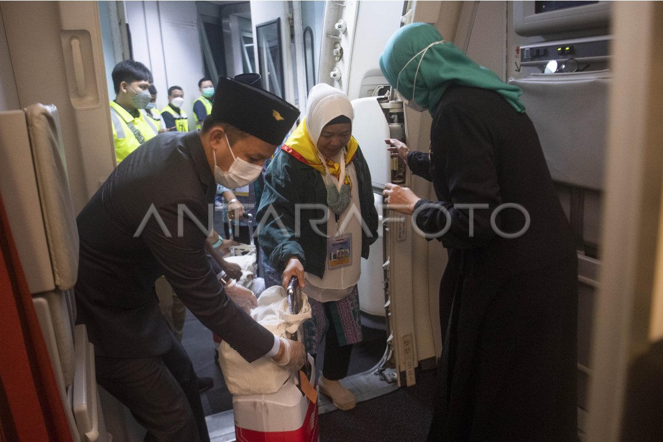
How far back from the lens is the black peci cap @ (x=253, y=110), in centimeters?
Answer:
201.8 cm
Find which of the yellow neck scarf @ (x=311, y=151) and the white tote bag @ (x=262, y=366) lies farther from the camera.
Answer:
The yellow neck scarf
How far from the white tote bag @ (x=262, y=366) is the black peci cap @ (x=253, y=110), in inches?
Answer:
34.1 in
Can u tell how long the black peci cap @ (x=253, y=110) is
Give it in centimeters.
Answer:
27.4 cm
